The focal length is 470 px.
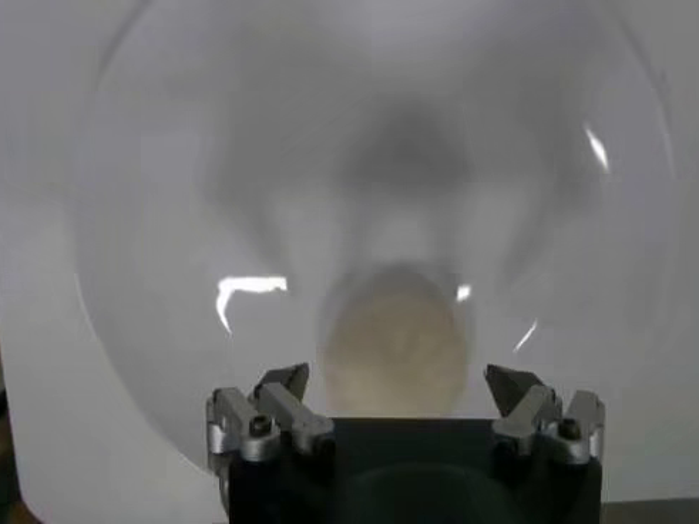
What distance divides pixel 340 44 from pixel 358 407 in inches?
8.05

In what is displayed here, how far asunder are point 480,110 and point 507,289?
0.338 feet

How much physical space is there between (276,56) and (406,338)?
0.557ft

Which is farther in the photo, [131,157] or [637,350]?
[637,350]

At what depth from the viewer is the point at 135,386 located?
0.261m

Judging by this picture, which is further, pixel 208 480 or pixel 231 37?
pixel 208 480

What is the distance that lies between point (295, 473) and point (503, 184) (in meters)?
0.189

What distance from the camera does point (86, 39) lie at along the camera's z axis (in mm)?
252

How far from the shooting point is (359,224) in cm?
26.4

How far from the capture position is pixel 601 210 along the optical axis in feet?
0.841

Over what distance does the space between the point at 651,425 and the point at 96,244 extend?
346 millimetres

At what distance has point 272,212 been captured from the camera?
26.3 cm

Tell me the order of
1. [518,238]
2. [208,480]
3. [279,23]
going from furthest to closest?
[208,480] > [518,238] > [279,23]

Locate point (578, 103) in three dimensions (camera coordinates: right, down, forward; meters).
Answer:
(0.123, -0.085, 0.243)

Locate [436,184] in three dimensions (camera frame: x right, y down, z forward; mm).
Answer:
(49, -43, 259)

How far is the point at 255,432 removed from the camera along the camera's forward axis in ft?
0.485

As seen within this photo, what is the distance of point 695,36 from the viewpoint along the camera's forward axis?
244mm

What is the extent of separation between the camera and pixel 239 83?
0.245 m

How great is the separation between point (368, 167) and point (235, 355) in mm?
133

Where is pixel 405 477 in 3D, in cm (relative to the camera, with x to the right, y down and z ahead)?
(1.6, 6.3, 13.5)

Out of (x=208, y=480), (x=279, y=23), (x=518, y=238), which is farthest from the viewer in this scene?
(x=208, y=480)

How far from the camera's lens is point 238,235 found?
264mm

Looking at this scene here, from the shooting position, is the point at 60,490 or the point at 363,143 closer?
the point at 363,143
